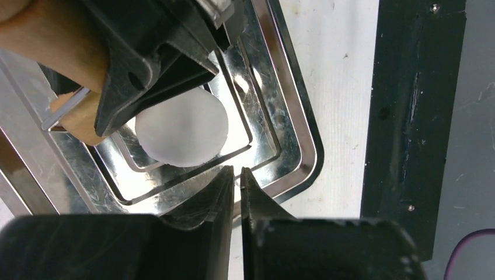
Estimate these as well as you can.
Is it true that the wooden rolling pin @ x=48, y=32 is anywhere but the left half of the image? No.
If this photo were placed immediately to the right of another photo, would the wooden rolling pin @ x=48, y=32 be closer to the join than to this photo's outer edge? Yes.
